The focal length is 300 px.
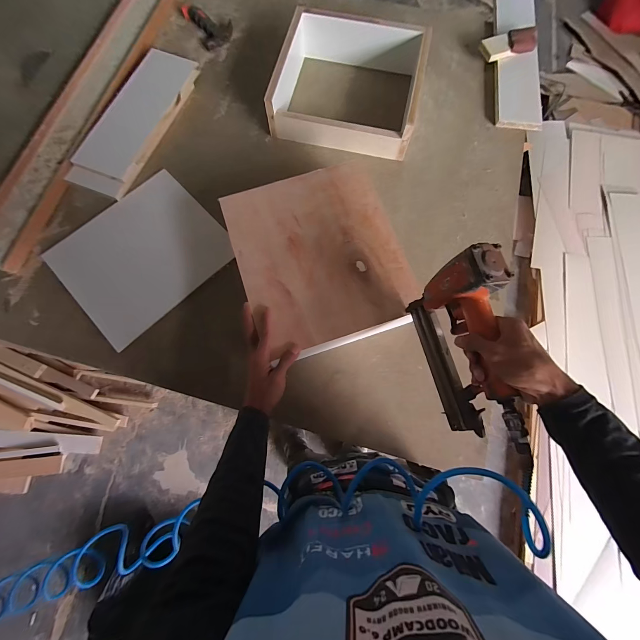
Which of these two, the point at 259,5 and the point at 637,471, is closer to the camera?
the point at 637,471

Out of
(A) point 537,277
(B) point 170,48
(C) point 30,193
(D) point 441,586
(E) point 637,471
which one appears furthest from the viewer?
(A) point 537,277

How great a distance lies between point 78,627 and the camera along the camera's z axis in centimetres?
110.5

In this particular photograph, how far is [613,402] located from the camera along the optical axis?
125.3cm

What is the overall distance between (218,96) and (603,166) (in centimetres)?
197.2

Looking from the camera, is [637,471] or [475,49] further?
[475,49]

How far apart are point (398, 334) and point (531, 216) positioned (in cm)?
138.3

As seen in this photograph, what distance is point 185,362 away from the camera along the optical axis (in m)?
0.613

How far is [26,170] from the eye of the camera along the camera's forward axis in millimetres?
675

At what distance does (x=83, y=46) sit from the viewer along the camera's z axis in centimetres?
81.4

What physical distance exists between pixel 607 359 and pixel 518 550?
0.885 metres

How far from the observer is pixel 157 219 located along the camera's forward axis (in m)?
0.675

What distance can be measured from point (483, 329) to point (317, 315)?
25.7 cm

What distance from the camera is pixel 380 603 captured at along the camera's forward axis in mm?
256

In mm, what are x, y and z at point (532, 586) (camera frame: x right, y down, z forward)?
(214, 269, 298)

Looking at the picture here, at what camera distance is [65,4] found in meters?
0.769

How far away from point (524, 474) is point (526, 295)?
814 mm

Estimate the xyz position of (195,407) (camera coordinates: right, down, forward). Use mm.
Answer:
(-557, 394, 1329)

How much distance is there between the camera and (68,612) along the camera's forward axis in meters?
1.104

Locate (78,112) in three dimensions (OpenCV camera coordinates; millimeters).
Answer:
(-584, -503, 716)

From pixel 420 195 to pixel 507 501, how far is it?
1.273m

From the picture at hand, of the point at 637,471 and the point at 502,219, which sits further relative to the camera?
the point at 502,219

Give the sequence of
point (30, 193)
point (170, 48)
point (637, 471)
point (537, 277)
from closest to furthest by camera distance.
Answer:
point (637, 471)
point (30, 193)
point (170, 48)
point (537, 277)
